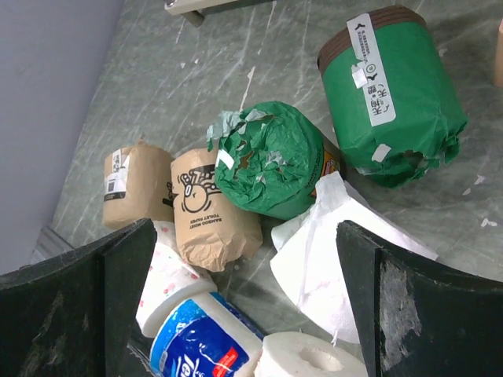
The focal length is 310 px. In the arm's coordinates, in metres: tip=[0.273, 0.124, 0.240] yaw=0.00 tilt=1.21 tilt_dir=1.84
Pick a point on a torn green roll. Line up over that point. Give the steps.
Torn green roll: at (273, 159)
Where the gripper would land: (375, 245)
Error right in the image ~ -0.051 m
Error up in the image ~ 0.072 m
Image right, in the arm's axes = (cos(yaw), sin(yaw)) = (cos(0.00), sin(0.00)) = (1.000, 0.000)
Image up, in the arm's axes = (-sin(yaw), cos(yaw)) = (0.000, 1.000)
Move = error right * image right + error up * image up = -0.051 * (1.000, 0.000) + 0.072 * (0.000, 1.000) = (-0.051, 0.072) m
New position = tip + move = (0.273, 0.124) + (-0.051, 0.072) = (0.222, 0.196) m
Distance to move = sqrt((-0.051)**2 + 0.072**2) = 0.088 m
Lined up already (within 0.02 m)? 0.088 >= 0.02, so no
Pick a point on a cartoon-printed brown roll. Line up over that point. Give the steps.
Cartoon-printed brown roll: at (217, 232)
Where the gripper would land: (375, 245)
Error right in the image ~ -0.146 m
Error up in the image ~ 0.014 m
Image right, in the arm's axes = (cos(yaw), sin(yaw)) = (cos(0.00), sin(0.00)) = (1.000, 0.000)
Image up, in the arm's axes = (-sin(yaw), cos(yaw)) = (0.000, 1.000)
Move = error right * image right + error up * image up = -0.146 * (1.000, 0.000) + 0.014 * (0.000, 1.000) = (-0.146, 0.014) m
New position = tip + move = (0.273, 0.124) + (-0.146, 0.014) = (0.127, 0.138) m
Distance to move = sqrt((-0.146)**2 + 0.014**2) = 0.147 m
Lined up already (within 0.02 m)? 0.147 >= 0.02, so no
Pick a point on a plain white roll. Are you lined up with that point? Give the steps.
Plain white roll: at (291, 353)
Where the gripper would land: (375, 245)
Error right in the image ~ -0.069 m
Error up in the image ~ -0.103 m
Image right, in the arm's axes = (cos(yaw), sin(yaw)) = (cos(0.00), sin(0.00)) = (1.000, 0.000)
Image up, in the arm's axes = (-sin(yaw), cos(yaw)) = (0.000, 1.000)
Move = error right * image right + error up * image up = -0.069 * (1.000, 0.000) + (-0.103) * (0.000, 1.000) = (-0.069, -0.103) m
New position = tip + move = (0.273, 0.124) + (-0.069, -0.103) = (0.204, 0.021) m
Distance to move = sqrt((-0.069)**2 + (-0.103)**2) = 0.124 m
Lined up (within 0.02 m)? 0.124 >= 0.02, so no
